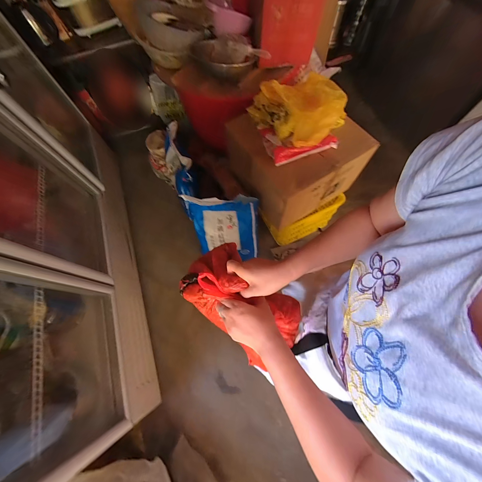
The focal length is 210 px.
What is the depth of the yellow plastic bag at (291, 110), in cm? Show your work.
Endpoints: (247, 112), (345, 112)
Real size ≈ 45.2 cm
Size in the image = 345 - 247 = 98 px
Distance from the camera = focal length * real size / size in the image = 210 * 45.2 / 98 = 96.9 cm
